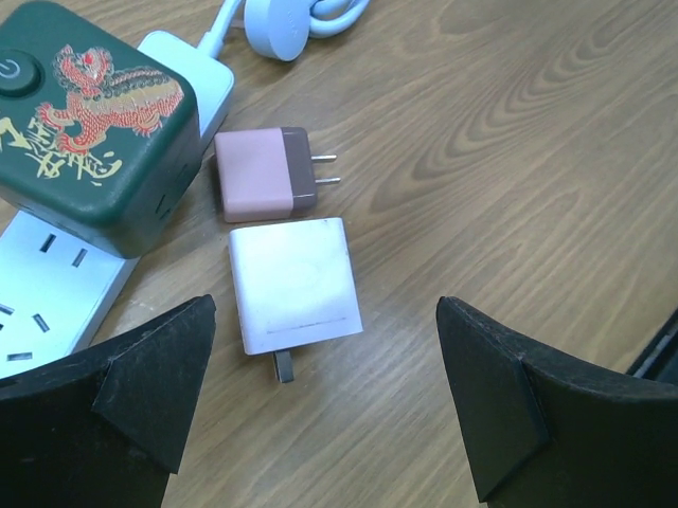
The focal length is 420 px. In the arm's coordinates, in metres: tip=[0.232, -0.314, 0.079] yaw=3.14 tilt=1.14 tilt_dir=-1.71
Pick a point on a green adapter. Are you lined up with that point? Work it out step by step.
Green adapter: pixel (100, 132)
Spot straight below the gripper: (305, 314)
Gap right in the image ≈ -0.073 m
Gap up in the image ≈ 0.045 m
Image right, in the arm's axes = (cos(yaw), sin(yaw)) = (cos(3.14), sin(3.14)) = (-1.000, 0.002)
Image up, in the arm's axes = (-sin(yaw), cos(yaw)) = (-0.002, -1.000)
Move = gap right × image right + gap up × image up = -0.073 × (-1.000, 0.002) + 0.045 × (-0.002, -1.000) = (0.073, -0.045) m
Goal = tip + move = (0.232, -0.314) + (0.073, -0.045) = (0.305, -0.359) m
Length of the move = √(0.073² + (-0.045)²) = 0.086 m
Lined up (within 0.02 m)? 0.086 ≥ 0.02, so no
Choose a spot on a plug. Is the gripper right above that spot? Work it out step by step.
Plug: pixel (290, 267)
Spot straight below the gripper: (305, 314)
Gap right in the image ≈ -0.007 m
Gap up in the image ≈ 0.021 m
Image right, in the arm's axes = (cos(yaw), sin(yaw)) = (cos(3.14), sin(3.14)) = (-1.000, 0.002)
Image up, in the arm's axes = (-sin(yaw), cos(yaw)) = (-0.002, -1.000)
Move = gap right × image right + gap up × image up = -0.007 × (-1.000, 0.002) + 0.021 × (-0.002, -1.000) = (0.007, -0.021) m
Goal = tip + move = (0.232, -0.314) + (0.007, -0.021) = (0.239, -0.335) m
Length of the move = √(0.007² + (-0.021)²) = 0.022 m
Lined up (within 0.02 m)? 0.022 ≥ 0.02, so no
